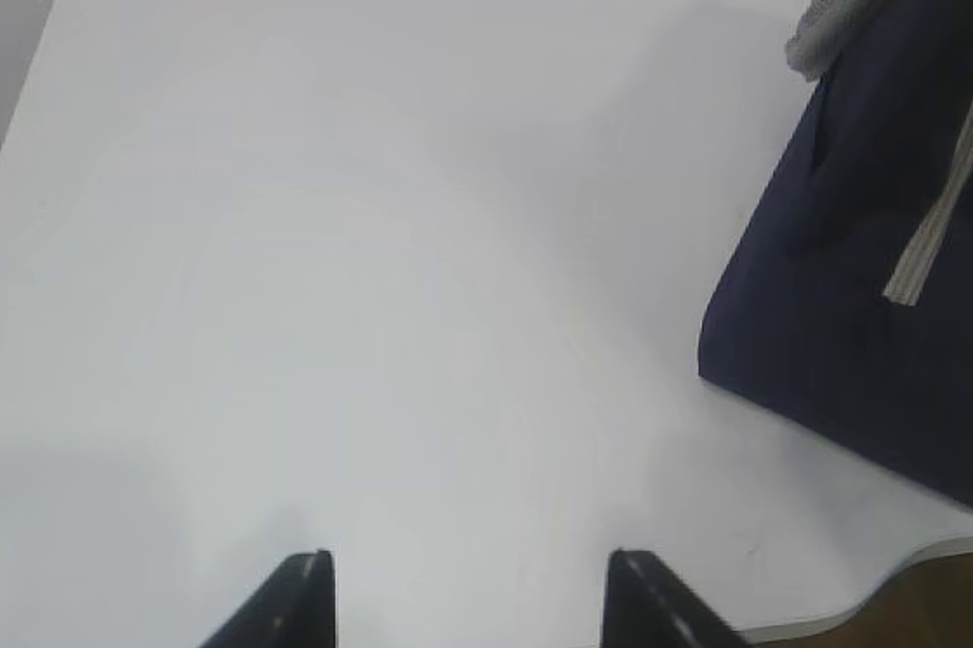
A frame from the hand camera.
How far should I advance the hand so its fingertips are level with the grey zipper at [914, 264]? Along the gripper's pointing direction, the grey zipper at [914, 264] lies ahead of the fingertips by 0.200 m.
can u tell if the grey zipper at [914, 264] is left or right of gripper With the gripper as reference, the grey zipper at [914, 264] sits to the right.
